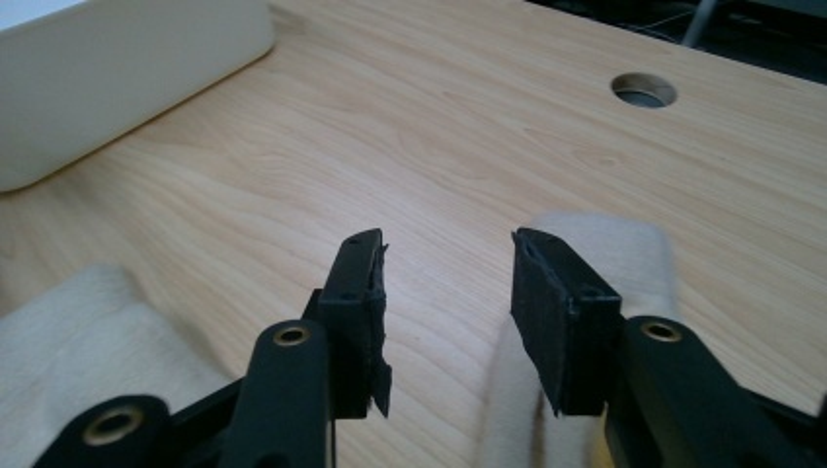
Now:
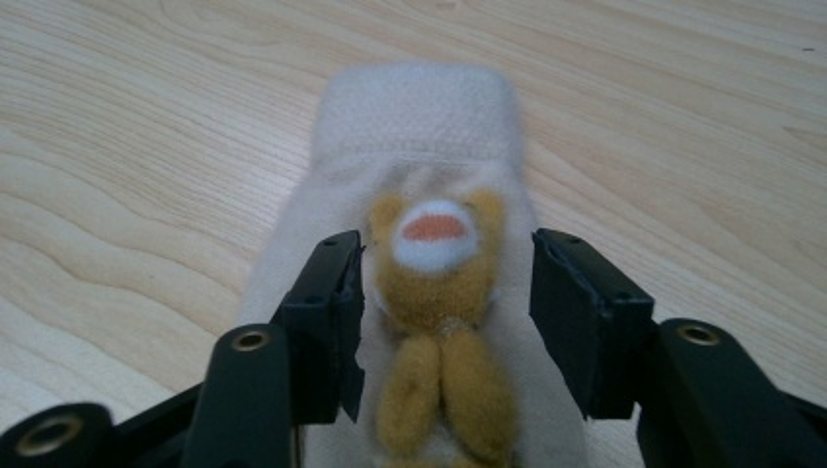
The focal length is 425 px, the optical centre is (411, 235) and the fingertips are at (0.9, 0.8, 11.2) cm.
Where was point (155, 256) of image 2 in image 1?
[416, 323]
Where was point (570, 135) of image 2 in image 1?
[709, 278]
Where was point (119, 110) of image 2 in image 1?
[383, 217]
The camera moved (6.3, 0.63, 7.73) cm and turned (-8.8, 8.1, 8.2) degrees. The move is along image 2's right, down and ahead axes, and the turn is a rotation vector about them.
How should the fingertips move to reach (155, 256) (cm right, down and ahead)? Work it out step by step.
Same point in image 1: (416, 323)
Lens distortion: small
Without the rotation = (416, 323) rotated by (8.8, -8.1, -8.2) degrees = (364, 260)
Shift in x = 364 − 155 = 209 px
Pixels from centre = 364 − 411 = -47 px
Depth = (focal length × move right − pixels from centre × move ahead) / shift = (425 × 6.3 − (-47) × 7.73) / 209 = (2677.5 − (-363.31)) / 209 = 3040.81 / 209 = 14.5 cm
Right of the camera = (x − centre x) × depth / focal length = (155 − 411) × 14.5 / 425 = -8.7 cm
Down from the camera = (y − centre y) × depth / focal length = (256 − 235) × 14.5 / 425 = 0.7 cm
Offset = (right, down, depth) − fingertips = (-8.7, 0.7, 14.5) − (0.9, 0.8, 11.2) = (-9.6, -0.1, 3.3) cm
Between the fingers? no
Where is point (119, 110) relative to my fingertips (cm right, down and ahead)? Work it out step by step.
Same point in image 1: (383, 217)
Lens distortion: small
Without the rotation = (383, 217) rotated by (8.8, -8.1, -8.2) degrees = (314, 159)
Shift in x = 314 − 119 = 195 px
Pixels from centre = 314 − 411 = -97 px
Depth = (focal length × move right − pixels from centre × move ahead) / shift = (425 × 6.3 − (-97) × 7.73) / 195 = (2677.5 − (-749.81)) / 195 = 3427.31 / 195 = 17.6 cm
Right of the camera = (x − centre x) × depth / focal length = (119 − 411) × 17.6 / 425 = -12.1 cm
Down from the camera = (y − centre y) × depth / focal length = (110 − 235) × 17.6 / 425 = -5.2 cm
Offset = (right, down, depth) − fingertips = (-12.1, -5.2, 17.6) − (0.9, 0.8, 11.2) = (-13.0, -6.0, 6.4) cm
Between the fingers? no
